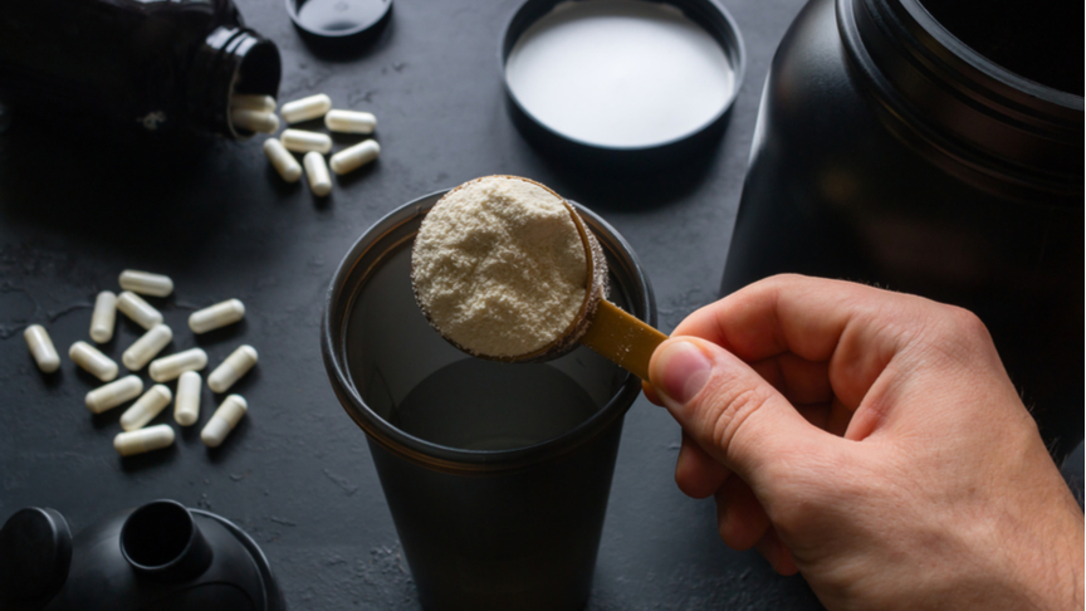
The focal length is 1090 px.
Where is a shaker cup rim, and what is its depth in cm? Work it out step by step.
Position in the image: (429, 449)
Edge pixels: (321, 336), (640, 381)
Apparent size = sqrt((640 - 321)^2 + (381 - 336)^2) = 322 px
Actual size: about 8.6 cm
Depth = focal length * actual size / apparent size = 1090 * 8.6 / 322 = 29.1 cm
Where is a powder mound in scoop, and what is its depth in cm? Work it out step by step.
Position in the image: (499, 267)
Edge pixels: (477, 179), (523, 353)
Apparent size = sqrt((523 - 477)^2 + (353 - 179)^2) = 180 px
Actual size: about 4.8 cm
Depth = focal length * actual size / apparent size = 1090 * 4.8 / 180 = 29.1 cm
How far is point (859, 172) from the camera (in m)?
0.314
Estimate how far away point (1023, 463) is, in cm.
28.2
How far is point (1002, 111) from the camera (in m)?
0.282
